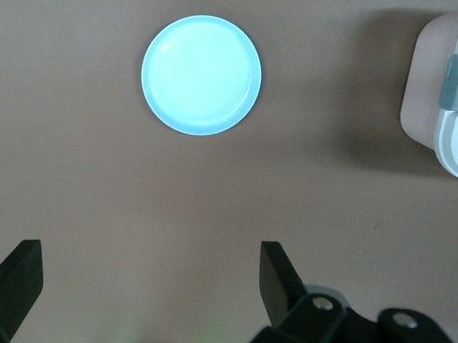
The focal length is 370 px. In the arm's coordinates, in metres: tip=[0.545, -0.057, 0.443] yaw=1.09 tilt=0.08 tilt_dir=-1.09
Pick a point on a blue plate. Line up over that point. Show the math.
Blue plate: pixel (202, 75)
Where the gripper would land: (181, 117)
Offset right in the picture ~ 0.035 m
Offset up in the picture ~ 0.069 m
Picture right, in the arm's axes = (cos(yaw), sin(yaw)) = (cos(1.09), sin(1.09)) = (0.462, 0.887)
Picture up, in the arm's axes = (-sin(yaw), cos(yaw)) = (-0.887, 0.462)
Move = offset right * picture right + offset up * picture up = 0.035 * (0.462, 0.887) + 0.069 * (-0.887, 0.462) = (-0.045, 0.063) m
Goal = tip + move = (0.545, -0.057) + (-0.045, 0.063) = (0.500, 0.006) m
Distance to move = sqrt((-0.045)**2 + 0.063**2) = 0.077 m
Already lined up (within 0.02 m)? 0.077 >= 0.02, so no
